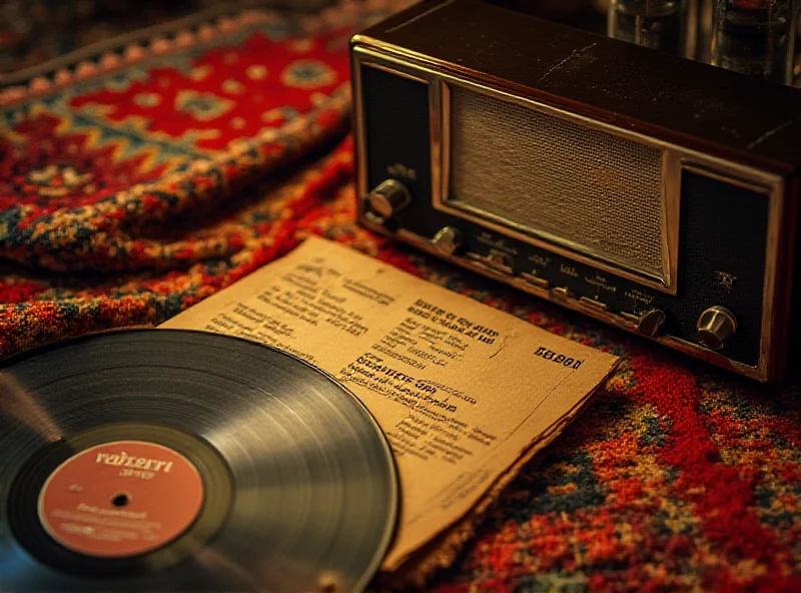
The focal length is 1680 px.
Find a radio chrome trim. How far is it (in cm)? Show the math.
Position in the image: (670, 203)
Endpoints: (354, 95), (787, 306)
Apparent size = √((787 - 354)² + (306 - 95)²) = 482 px
Actual size ≈ 32.3 cm
Depth = focal length · actual size / apparent size = 1680 · 32.3 / 482 = 112.6 cm
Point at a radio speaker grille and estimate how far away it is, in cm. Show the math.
Position in the image: (557, 180)
Endpoints: (451, 128), (661, 230)
Apparent size = √((661 - 451)² + (230 - 128)²) = 233 px
Actual size ≈ 16.3 cm
Depth = focal length · actual size / apparent size = 1680 · 16.3 / 233 = 117.5 cm
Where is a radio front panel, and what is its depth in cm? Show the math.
Position in the image: (572, 208)
Endpoints: (355, 115), (776, 295)
Apparent size = √((776 - 355)² + (295 - 115)²) = 458 px
Actual size ≈ 31.8 cm
Depth = focal length · actual size / apparent size = 1680 · 31.8 / 458 = 116.6 cm
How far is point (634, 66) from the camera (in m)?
1.157
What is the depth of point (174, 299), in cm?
124.4
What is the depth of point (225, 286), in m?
1.270
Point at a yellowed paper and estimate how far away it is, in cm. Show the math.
Position in the image: (414, 370)
Endpoints: (245, 277), (542, 438)
Apparent size = √((542 - 245)² + (438 - 277)²) = 338 px
Actual size ≈ 23.5 cm
Depth = focal length · actual size / apparent size = 1680 · 23.5 / 338 = 116.8 cm
